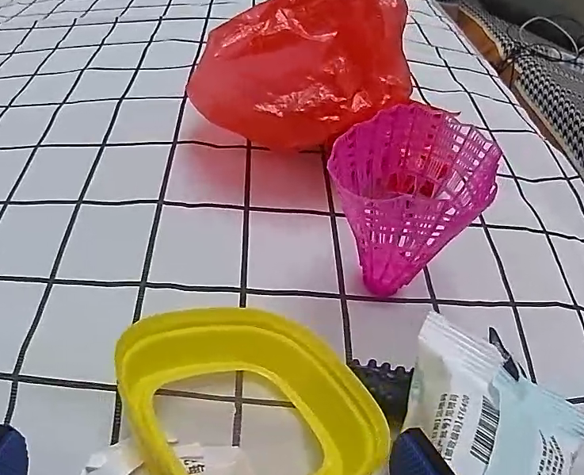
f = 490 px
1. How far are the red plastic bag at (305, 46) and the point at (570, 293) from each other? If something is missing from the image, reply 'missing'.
16.3 cm.
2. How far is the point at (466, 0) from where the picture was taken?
156.4 cm.
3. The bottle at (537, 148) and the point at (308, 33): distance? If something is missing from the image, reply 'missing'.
missing
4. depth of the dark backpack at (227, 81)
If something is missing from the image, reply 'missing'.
missing
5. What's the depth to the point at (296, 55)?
18.4 cm.
